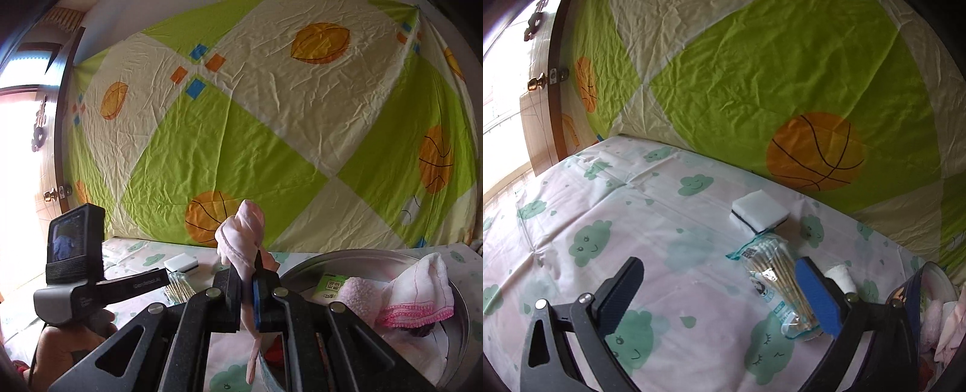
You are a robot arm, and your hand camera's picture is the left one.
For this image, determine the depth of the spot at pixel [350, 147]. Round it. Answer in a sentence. I'd say 0.29 meters.
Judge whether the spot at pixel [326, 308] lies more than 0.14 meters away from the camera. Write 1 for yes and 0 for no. 0
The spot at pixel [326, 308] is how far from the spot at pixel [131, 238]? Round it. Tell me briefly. 0.63 meters or so.
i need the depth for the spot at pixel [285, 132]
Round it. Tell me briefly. Maybe 0.31 meters.
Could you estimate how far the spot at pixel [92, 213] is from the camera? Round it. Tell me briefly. Depth: 0.13 meters.
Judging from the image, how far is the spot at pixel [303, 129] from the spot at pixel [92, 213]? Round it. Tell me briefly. Estimated: 0.34 meters.
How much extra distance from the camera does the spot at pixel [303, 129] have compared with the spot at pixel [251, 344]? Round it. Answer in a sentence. My estimate is 0.12 meters.
